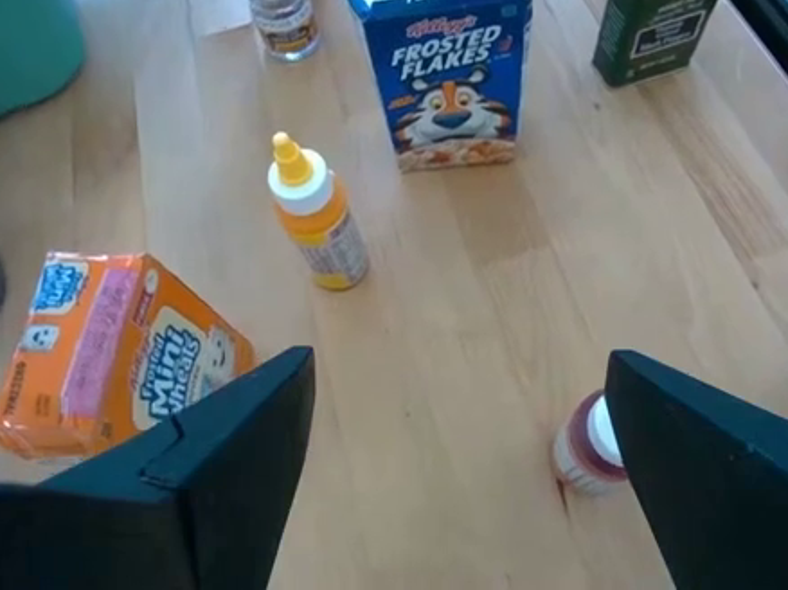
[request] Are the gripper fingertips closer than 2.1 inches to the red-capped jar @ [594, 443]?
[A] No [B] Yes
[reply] [A]
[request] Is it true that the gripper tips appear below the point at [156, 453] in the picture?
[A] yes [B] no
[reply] [B]
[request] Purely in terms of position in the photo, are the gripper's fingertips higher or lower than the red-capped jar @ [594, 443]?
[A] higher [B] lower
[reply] [A]
